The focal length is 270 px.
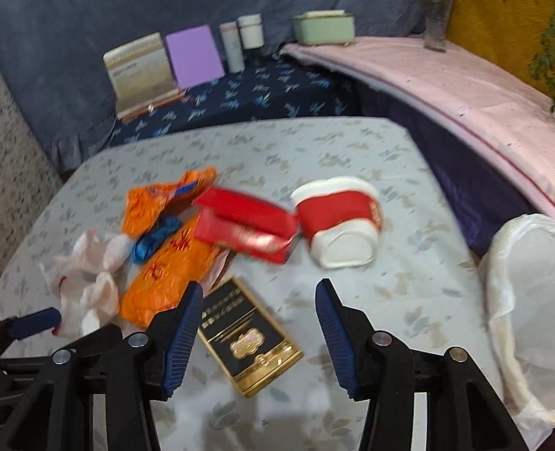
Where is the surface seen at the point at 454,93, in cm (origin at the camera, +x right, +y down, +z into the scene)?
(37.0, -26.6, 42.4)

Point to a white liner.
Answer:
(546, 316)

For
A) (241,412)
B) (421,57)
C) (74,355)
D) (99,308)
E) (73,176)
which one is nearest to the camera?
(74,355)

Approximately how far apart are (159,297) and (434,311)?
23.0 centimetres

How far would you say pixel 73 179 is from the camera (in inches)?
17.85

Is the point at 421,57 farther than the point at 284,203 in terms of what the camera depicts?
Yes

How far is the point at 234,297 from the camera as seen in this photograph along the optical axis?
0.711ft

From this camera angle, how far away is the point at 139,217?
0.264 m

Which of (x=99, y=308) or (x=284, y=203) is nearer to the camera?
(x=99, y=308)

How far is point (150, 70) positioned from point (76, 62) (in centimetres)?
27.1

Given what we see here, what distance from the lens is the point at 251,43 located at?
0.796 meters

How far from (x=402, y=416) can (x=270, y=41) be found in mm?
1066

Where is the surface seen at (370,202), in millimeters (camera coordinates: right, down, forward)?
(85, -21, 239)

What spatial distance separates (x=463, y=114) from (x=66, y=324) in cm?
59.4

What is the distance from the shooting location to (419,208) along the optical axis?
27.1 cm

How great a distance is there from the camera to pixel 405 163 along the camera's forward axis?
331 mm

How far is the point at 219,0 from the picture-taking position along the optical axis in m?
0.672

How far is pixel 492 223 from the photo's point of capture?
487 millimetres
